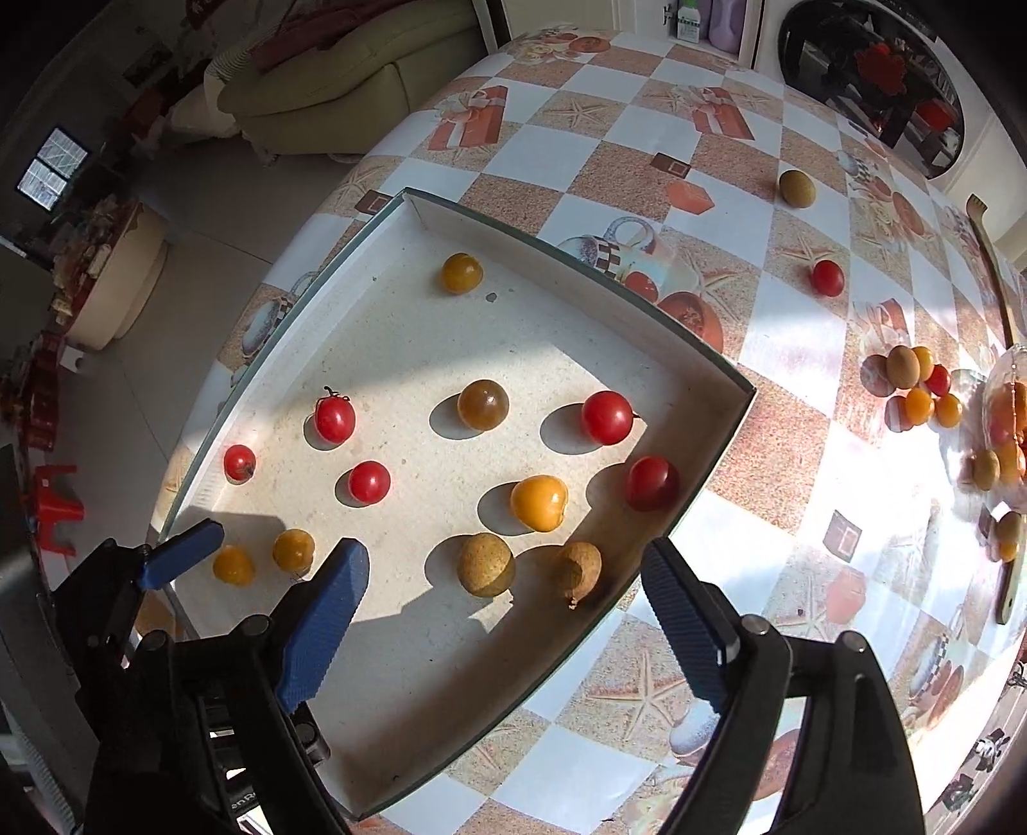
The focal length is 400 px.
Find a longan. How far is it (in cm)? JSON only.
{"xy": [485, 564], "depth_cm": 15.0}
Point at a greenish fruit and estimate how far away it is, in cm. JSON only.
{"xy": [798, 188], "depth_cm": 16.3}
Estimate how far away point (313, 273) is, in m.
0.23
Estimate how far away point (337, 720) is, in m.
0.17
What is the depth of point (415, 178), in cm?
23.1
